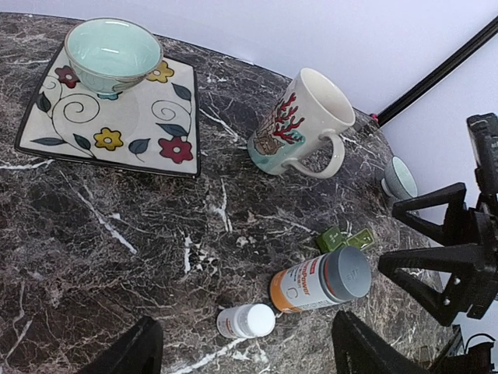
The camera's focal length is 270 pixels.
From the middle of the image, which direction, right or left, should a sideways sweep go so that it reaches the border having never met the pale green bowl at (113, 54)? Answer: right
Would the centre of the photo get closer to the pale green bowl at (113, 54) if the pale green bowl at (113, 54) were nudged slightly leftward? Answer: no
